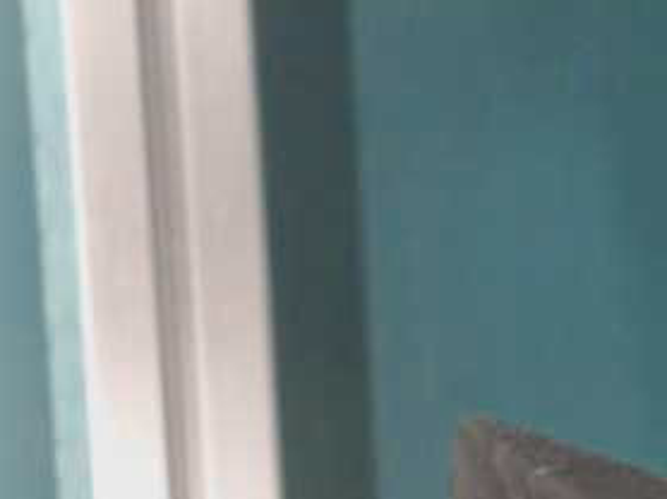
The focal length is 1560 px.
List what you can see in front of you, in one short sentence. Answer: I can see a pale upright strip with a groove along it, a teal surface with a dark shadow-like band, and part of a grey-brown object with a corner.
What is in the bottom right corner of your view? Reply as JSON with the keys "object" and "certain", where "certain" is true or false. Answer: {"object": "blurry grey-brown object with a pointed corner", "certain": false}
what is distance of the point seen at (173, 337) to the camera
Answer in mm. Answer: 244
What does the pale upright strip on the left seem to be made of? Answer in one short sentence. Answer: It looks like painted wood or plastic, but the picture is too blurry to be sure.
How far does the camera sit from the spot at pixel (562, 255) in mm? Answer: 308
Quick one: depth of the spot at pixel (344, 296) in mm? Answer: 305
